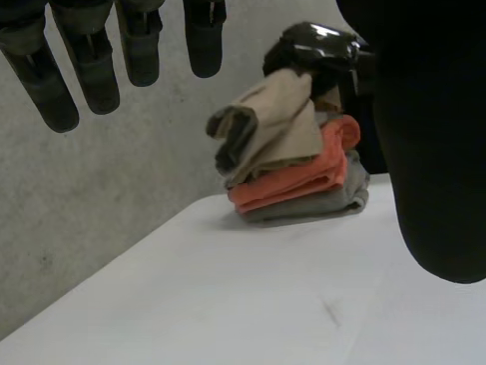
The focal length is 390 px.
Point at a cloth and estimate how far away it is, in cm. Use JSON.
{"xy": [325, 174], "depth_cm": 60.0}
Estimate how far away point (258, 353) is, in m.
0.392
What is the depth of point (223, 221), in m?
0.788
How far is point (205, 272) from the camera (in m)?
0.601
